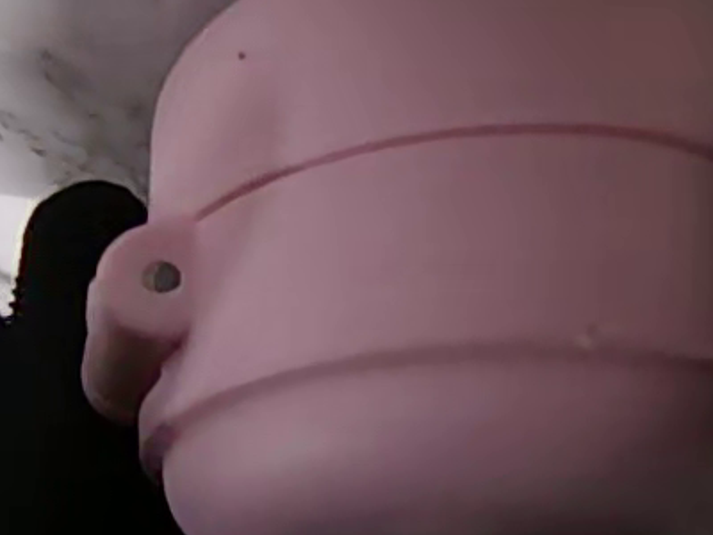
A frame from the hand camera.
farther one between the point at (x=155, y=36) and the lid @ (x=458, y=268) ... point at (x=155, y=36)
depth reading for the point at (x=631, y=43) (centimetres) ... 7.7
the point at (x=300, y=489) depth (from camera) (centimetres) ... 7.2
